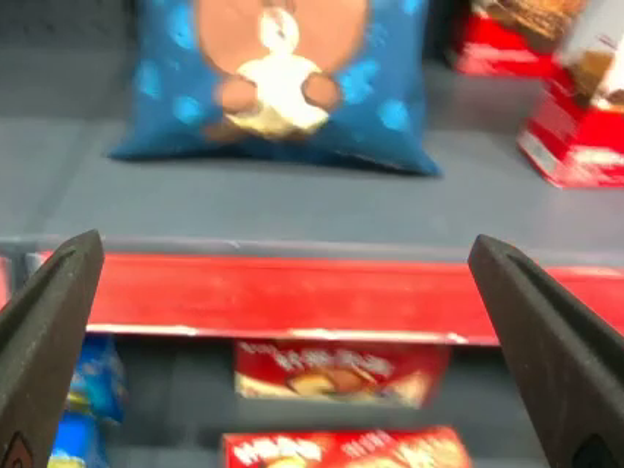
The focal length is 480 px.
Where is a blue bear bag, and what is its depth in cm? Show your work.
Pixel: (279, 79)
Endpoints: (134, 87), (422, 87)
Size in the image = 422 - 134 = 288 px
Actual size ≈ 17.2 cm
Depth = focal length × actual size / size in the image = 480 × 17.2 / 288 = 28.7 cm
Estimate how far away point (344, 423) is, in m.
0.647
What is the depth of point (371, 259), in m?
0.253
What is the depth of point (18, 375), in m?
0.078
